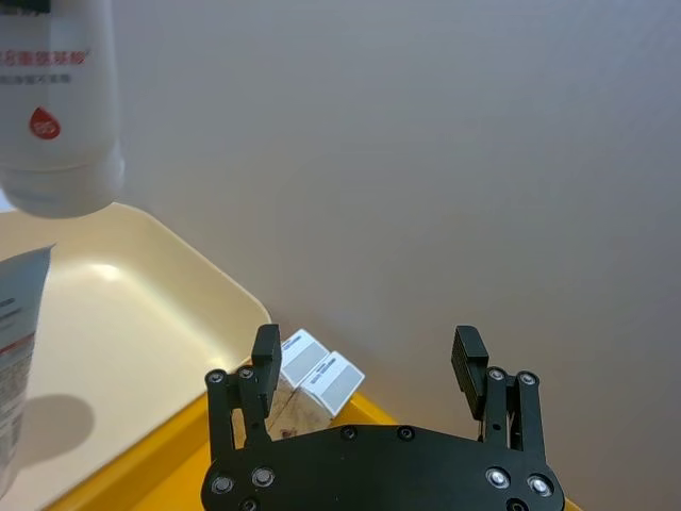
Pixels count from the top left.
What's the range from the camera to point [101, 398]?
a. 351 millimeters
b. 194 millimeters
a

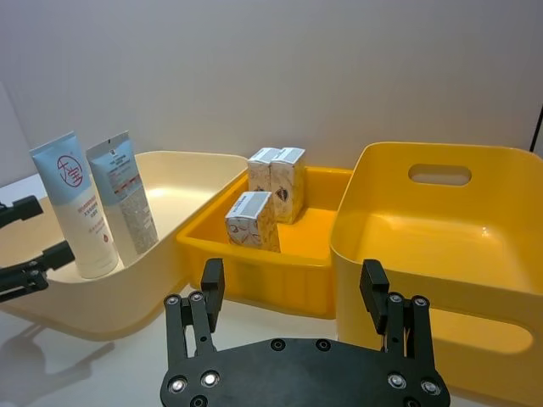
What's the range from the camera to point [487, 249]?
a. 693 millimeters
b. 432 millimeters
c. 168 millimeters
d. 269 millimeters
b

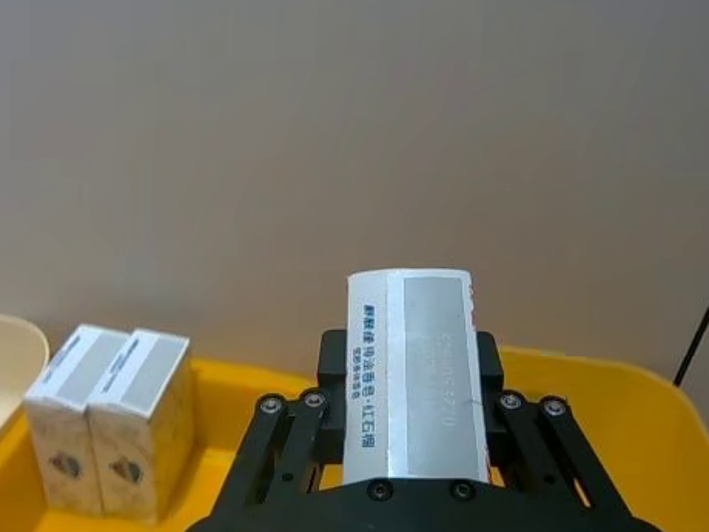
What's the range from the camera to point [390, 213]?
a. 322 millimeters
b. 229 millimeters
a

